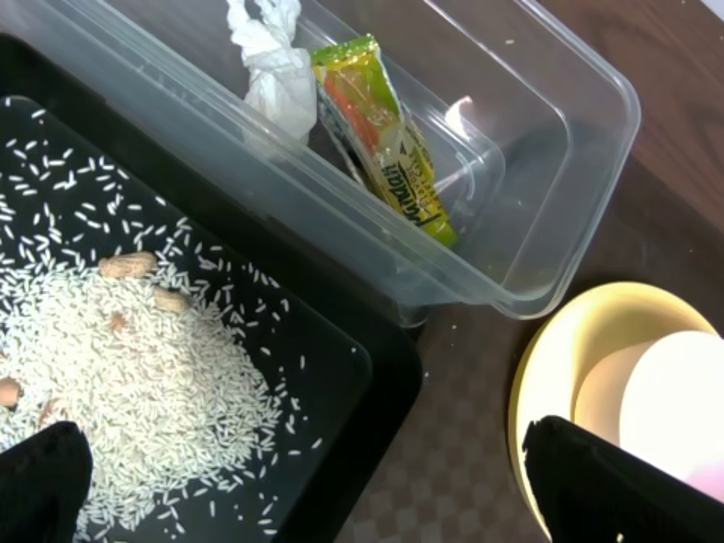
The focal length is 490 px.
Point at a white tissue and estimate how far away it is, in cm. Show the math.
Position in the image: (281, 95)
Edge pixels: (250, 74), (309, 63)
Size in pixels = √((309 - 250)² + (74 - 63)²) = 60 px
Physical size ≈ 3.2 cm
Depth = focal length × physical size / size in pixels = 490 × 3.2 / 60 = 26.1 cm
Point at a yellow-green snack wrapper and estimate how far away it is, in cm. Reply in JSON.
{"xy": [368, 122], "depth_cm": 27.6}
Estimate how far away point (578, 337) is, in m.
0.305
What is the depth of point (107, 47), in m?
0.192
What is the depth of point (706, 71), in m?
0.403
